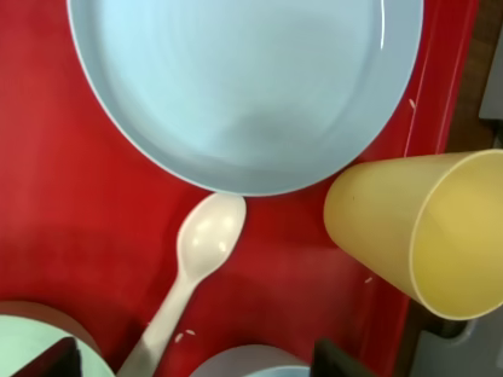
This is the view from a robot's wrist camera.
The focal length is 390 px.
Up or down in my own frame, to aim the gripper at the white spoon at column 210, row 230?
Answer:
down
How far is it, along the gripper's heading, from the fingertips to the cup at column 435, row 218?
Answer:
13.1 cm
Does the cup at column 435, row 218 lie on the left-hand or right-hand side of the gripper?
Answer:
right
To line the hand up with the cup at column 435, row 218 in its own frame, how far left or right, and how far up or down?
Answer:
right by 13.7 cm, then down by 2.6 cm
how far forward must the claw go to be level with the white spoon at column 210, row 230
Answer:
12.2 cm
